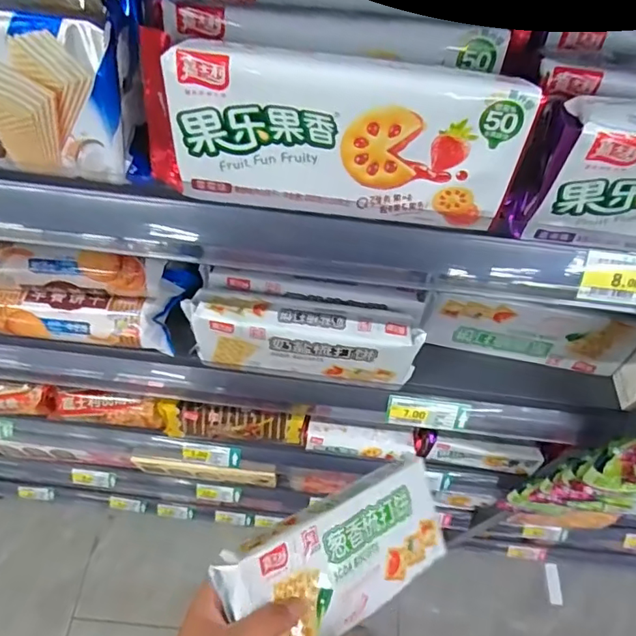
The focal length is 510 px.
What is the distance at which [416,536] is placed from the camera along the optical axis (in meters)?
0.482

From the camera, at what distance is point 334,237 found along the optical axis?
591 mm

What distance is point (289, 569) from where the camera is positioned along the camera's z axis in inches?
15.61

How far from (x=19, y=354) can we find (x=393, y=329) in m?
0.557

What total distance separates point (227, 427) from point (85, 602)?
885mm

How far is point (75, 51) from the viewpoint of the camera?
1.002 ft

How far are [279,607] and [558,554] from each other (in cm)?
114.5

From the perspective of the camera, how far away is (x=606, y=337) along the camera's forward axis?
55.5 cm

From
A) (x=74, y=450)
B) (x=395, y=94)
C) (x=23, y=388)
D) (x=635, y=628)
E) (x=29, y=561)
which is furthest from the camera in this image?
(x=29, y=561)

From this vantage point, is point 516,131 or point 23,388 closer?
point 516,131

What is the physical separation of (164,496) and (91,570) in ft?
0.991

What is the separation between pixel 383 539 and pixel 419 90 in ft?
1.204

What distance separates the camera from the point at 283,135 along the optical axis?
0.320 metres

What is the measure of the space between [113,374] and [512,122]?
0.669m

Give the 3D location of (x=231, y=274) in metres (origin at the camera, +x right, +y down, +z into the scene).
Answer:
(-0.092, -0.047, 0.543)

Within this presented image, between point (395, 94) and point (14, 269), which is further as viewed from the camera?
point (14, 269)

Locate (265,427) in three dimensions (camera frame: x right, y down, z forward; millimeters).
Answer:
(-80, 168, 779)

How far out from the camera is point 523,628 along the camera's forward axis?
1217 mm

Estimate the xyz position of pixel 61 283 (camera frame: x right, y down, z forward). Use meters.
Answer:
(-0.272, -0.036, 0.540)

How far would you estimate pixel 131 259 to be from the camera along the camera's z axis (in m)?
0.532

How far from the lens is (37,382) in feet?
2.506

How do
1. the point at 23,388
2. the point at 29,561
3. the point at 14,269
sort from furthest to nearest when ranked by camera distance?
1. the point at 29,561
2. the point at 23,388
3. the point at 14,269

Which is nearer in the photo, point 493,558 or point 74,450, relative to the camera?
point 74,450
